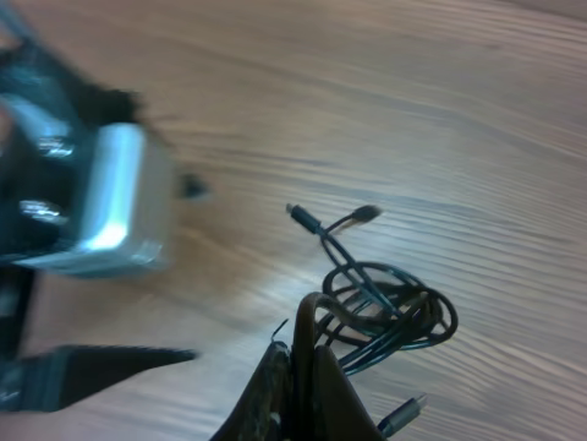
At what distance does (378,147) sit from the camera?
44.0 cm

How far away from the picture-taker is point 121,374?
0.550 ft

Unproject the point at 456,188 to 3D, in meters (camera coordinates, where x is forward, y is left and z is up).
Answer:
(0.422, -0.177, 0.035)

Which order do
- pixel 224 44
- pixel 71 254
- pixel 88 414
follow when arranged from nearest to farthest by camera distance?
pixel 71 254
pixel 88 414
pixel 224 44

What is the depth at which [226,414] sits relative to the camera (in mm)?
407

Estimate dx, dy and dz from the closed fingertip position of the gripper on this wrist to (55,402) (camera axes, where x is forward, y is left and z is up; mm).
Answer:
(51, 89, -31)

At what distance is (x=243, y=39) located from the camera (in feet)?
1.586

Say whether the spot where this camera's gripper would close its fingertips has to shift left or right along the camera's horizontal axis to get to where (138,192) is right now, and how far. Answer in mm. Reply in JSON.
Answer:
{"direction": "left", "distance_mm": 49}

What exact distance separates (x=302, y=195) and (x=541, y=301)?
27.0cm

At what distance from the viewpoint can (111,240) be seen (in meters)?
0.111

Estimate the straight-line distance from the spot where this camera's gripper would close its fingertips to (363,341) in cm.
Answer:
32.8

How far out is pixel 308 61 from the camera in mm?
469

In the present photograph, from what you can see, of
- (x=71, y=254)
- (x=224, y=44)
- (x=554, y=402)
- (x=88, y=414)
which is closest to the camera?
(x=71, y=254)

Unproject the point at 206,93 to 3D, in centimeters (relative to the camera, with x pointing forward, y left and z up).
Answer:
(47.6, 10.4, 15.1)

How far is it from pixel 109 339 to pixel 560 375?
0.465 meters

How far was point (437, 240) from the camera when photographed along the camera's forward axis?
41.4 cm

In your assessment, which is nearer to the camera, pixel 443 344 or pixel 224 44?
pixel 443 344

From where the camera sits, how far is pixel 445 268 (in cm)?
40.8

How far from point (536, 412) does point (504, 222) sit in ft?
0.618

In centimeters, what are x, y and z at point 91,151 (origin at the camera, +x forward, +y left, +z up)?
(12.0, 6.0, 2.1)

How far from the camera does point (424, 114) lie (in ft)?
1.447

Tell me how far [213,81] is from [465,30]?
30.4cm

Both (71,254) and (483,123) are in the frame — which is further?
(483,123)

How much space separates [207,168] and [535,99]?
1.239 feet

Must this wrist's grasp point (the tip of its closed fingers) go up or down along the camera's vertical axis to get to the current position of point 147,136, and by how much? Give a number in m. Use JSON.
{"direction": "up", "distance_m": 0.061}

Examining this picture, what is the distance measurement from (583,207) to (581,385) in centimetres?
17.9

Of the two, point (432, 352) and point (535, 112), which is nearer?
point (432, 352)
